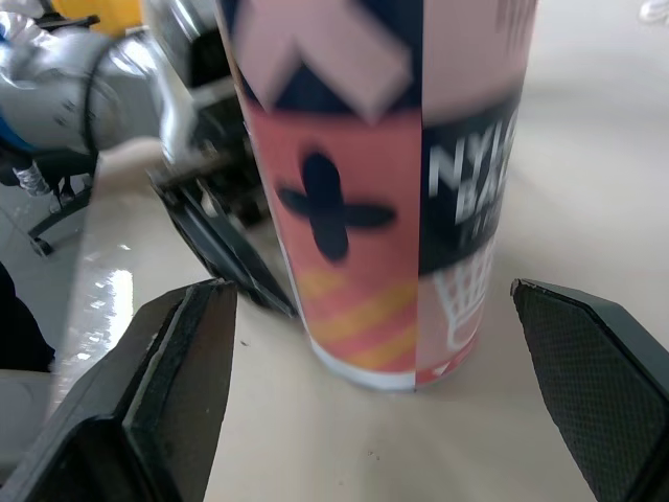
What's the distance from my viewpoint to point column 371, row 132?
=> Maybe 7.6 cm.
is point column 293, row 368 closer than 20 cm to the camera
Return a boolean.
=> true
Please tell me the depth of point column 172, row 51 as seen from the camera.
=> About 15.1 cm from the camera.
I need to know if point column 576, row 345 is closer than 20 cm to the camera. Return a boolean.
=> true
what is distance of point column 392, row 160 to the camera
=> Approximately 8.0 cm.
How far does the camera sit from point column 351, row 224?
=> Around 9.1 cm.
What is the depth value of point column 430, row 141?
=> 7.8 cm or so.
